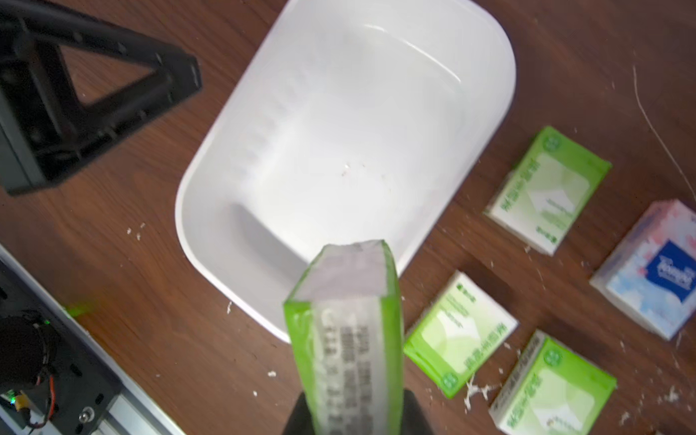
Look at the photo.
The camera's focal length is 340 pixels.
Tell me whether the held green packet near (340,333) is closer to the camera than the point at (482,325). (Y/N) Y
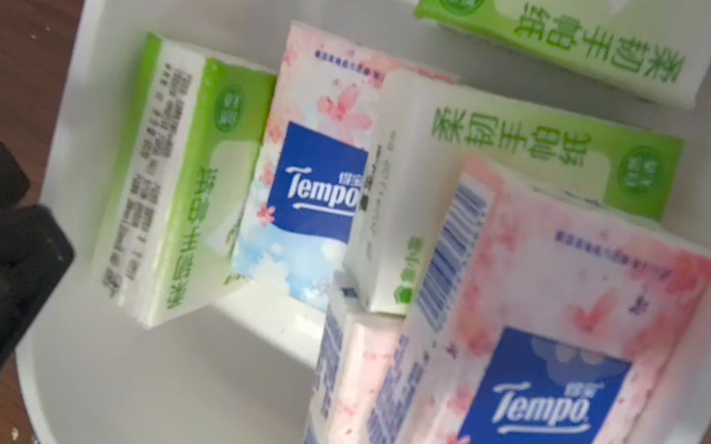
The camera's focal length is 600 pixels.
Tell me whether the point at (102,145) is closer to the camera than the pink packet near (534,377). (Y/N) N
